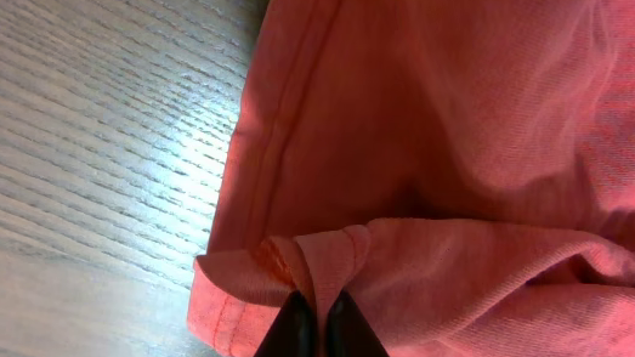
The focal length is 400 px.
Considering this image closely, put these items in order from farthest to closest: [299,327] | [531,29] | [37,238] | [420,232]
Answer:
[37,238] > [420,232] > [531,29] > [299,327]

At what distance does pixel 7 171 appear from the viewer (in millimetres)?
140

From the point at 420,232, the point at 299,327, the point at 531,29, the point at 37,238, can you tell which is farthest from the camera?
the point at 37,238

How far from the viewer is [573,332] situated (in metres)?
0.138

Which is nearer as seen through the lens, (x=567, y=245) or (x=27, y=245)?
(x=567, y=245)

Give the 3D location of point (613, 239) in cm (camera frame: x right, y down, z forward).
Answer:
(10.9, 2.3, 14.4)

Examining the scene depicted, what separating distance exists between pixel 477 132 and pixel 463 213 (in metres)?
0.031

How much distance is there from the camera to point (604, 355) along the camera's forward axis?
150 millimetres

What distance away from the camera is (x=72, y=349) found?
0.179 m

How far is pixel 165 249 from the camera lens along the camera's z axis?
0.158 metres

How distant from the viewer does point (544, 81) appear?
10.8 centimetres

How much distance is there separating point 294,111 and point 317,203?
3.2 cm

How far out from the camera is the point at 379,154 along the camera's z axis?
0.130 meters

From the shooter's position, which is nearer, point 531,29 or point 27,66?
point 531,29

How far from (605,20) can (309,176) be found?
0.099 metres

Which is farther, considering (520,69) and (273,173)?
(273,173)

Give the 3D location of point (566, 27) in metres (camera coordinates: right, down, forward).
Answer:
(0.066, -0.040, 0.102)

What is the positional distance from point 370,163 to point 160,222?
84mm

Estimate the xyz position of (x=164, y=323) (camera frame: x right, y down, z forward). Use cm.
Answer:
(-6.8, 6.4, 17.6)

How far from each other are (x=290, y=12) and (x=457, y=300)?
0.101m

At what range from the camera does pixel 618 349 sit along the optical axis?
149 millimetres

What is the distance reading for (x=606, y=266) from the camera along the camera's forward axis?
0.138m

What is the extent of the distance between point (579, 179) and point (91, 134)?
0.552ft
